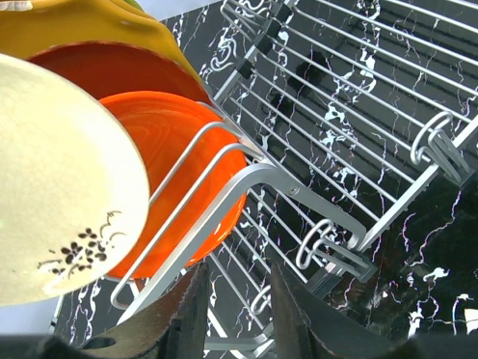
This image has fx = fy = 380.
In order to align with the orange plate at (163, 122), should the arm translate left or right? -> left
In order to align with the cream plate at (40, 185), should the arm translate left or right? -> left
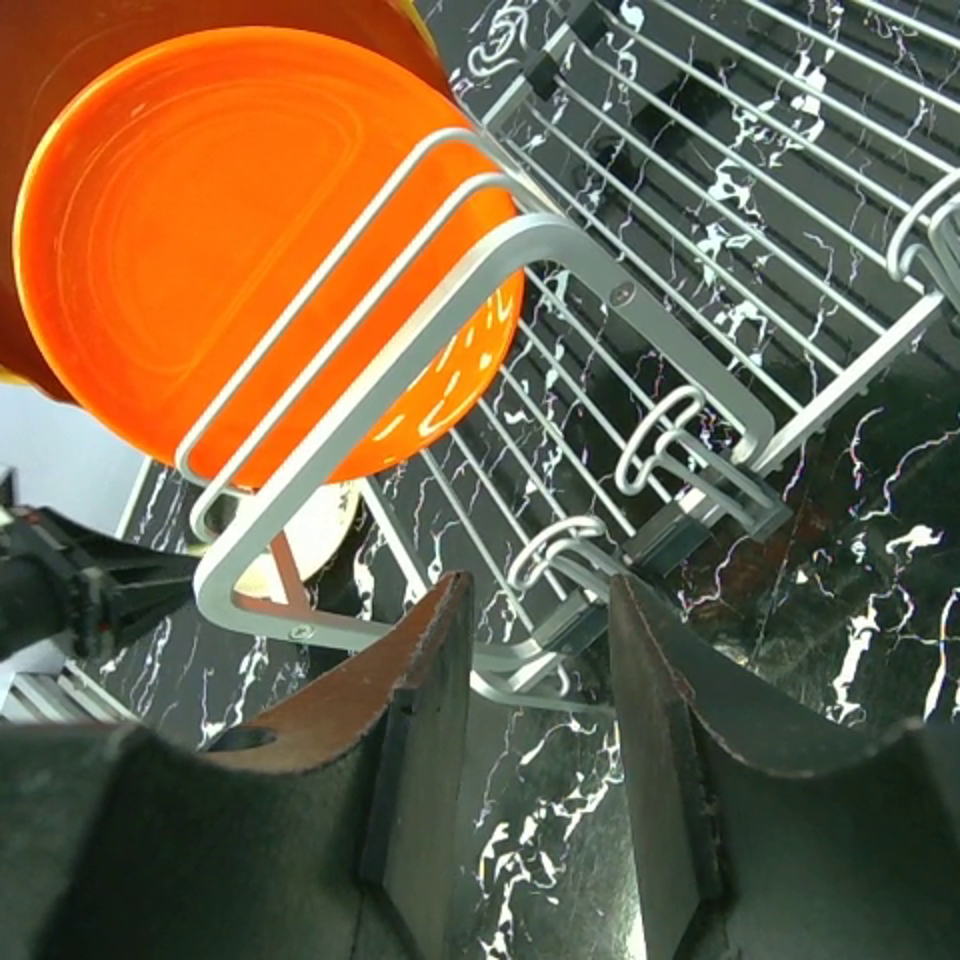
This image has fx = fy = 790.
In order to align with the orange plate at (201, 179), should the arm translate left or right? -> left
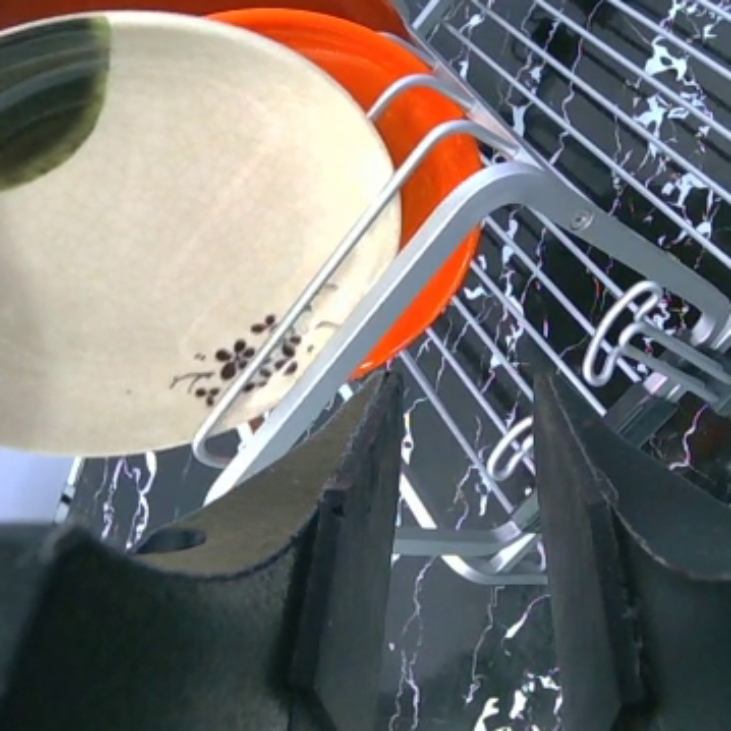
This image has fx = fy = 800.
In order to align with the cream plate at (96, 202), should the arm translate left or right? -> left
